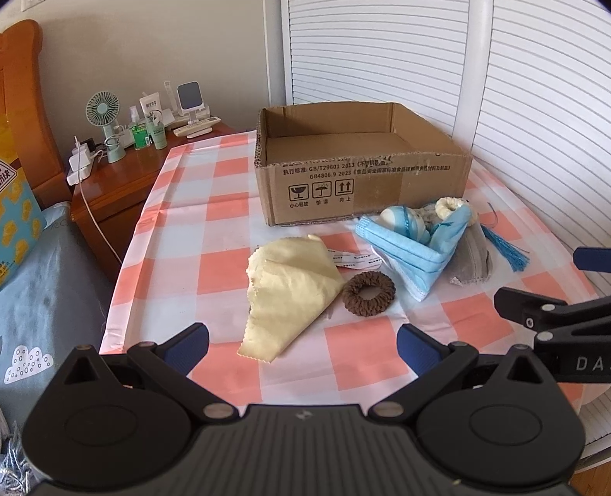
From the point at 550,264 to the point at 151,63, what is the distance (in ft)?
3.689

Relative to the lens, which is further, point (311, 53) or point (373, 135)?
point (311, 53)

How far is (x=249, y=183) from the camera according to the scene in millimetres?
403

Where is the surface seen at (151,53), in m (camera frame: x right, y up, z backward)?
(-0.502, 0.650, -0.691)

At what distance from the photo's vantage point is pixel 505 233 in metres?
0.300

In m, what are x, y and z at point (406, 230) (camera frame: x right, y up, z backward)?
(0.094, 0.016, -0.257)

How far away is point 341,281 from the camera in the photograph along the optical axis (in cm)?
25.2

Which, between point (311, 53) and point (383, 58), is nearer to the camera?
point (383, 58)

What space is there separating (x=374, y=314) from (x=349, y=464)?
195mm

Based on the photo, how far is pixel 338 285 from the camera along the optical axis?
246 millimetres

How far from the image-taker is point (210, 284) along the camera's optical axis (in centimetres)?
26.9

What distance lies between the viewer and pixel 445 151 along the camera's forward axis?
34.7cm

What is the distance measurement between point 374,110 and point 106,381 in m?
0.540

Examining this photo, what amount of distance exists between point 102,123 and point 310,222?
0.698 m

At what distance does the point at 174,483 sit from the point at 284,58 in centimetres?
119.8

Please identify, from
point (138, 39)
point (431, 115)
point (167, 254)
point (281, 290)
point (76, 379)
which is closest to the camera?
point (76, 379)

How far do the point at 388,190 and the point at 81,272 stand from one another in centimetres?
61.7

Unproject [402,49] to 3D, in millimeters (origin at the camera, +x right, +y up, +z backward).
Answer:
(233, 479, -543)

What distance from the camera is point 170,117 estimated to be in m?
0.765

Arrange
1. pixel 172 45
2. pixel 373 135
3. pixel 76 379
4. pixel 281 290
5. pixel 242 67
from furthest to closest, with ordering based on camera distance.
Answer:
pixel 242 67 → pixel 172 45 → pixel 373 135 → pixel 281 290 → pixel 76 379

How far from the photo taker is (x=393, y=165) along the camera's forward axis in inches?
11.29

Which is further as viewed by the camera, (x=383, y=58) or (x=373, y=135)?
(x=383, y=58)

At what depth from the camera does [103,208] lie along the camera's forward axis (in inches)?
20.99
